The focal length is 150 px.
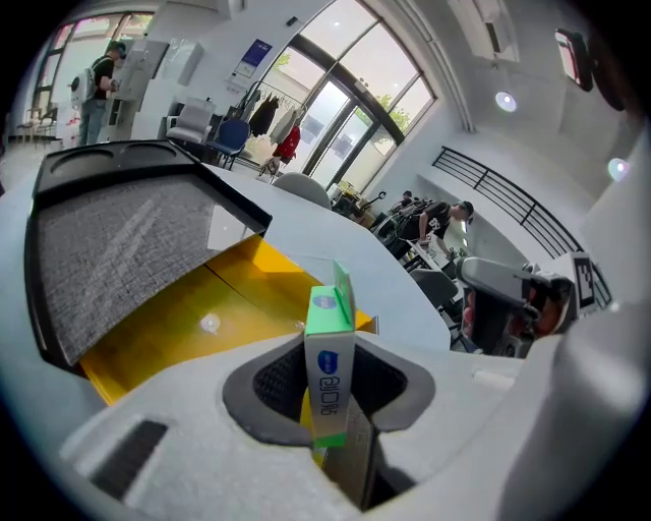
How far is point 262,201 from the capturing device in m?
0.363

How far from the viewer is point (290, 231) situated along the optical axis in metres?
0.342

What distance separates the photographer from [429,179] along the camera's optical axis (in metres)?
3.757

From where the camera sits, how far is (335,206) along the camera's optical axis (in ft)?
11.898

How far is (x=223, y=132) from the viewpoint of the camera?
4.973 ft

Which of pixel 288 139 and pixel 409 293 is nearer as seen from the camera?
pixel 409 293

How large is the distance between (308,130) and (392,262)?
11.190 ft

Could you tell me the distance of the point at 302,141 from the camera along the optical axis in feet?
9.236

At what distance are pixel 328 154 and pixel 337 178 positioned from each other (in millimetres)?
672

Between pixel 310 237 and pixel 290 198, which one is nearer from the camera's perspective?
pixel 310 237

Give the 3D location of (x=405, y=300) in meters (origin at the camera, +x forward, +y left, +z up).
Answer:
(0.437, -0.248, -0.138)

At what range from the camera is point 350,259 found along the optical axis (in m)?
0.416

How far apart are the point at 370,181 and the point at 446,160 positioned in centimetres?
256.9

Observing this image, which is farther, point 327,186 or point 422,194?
point 422,194

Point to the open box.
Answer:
[174,340]

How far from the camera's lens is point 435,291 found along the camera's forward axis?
1103mm

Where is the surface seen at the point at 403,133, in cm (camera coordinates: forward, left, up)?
(329.7, -213.5, 339.0)

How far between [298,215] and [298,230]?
0.285 feet
